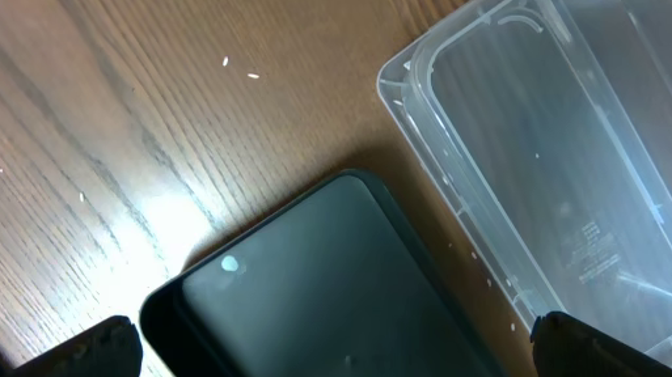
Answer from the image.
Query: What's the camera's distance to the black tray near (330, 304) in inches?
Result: 12.9 inches
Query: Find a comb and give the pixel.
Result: The camera can't see the comb from here.
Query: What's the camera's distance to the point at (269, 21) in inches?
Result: 11.5 inches
